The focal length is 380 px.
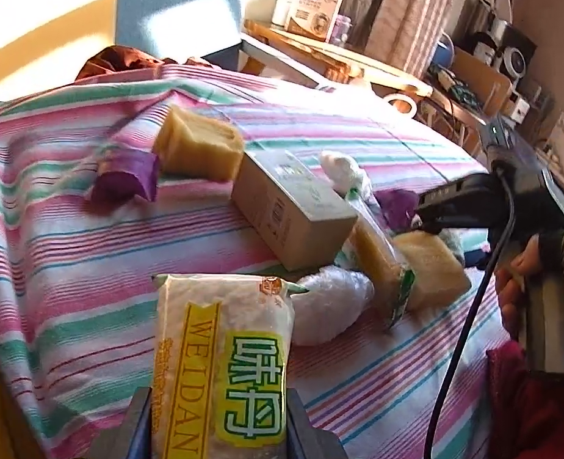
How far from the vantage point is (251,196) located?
31.4 centimetres

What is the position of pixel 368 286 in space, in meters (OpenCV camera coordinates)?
(0.059, 0.036, 0.247)

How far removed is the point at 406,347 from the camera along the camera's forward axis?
264 mm

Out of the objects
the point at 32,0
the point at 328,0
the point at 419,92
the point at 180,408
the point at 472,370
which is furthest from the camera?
the point at 419,92

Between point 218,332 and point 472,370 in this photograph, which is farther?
point 472,370

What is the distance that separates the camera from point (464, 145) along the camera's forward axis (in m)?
2.051

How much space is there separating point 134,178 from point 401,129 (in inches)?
23.89

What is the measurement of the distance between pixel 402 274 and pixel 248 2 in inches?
53.85

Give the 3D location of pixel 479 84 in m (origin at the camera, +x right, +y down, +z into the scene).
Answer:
(1.206, -0.910, 1.919)

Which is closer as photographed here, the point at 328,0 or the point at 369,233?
the point at 369,233

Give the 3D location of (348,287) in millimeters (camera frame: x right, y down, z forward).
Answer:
(43, 36, 235)

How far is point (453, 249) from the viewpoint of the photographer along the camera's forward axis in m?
0.336

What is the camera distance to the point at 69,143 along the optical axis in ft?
1.089

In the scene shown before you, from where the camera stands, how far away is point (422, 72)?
1.670 metres

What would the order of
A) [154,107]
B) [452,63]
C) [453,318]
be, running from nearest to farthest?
[453,318] < [154,107] < [452,63]

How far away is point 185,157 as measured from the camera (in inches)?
12.90

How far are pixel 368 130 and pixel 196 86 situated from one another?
31.4 cm

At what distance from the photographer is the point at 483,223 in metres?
0.271

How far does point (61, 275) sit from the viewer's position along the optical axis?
0.205m

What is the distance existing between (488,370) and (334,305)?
0.567 feet

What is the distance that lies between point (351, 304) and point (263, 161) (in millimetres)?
139

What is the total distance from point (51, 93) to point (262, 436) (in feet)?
1.407

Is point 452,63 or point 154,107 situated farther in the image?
point 452,63
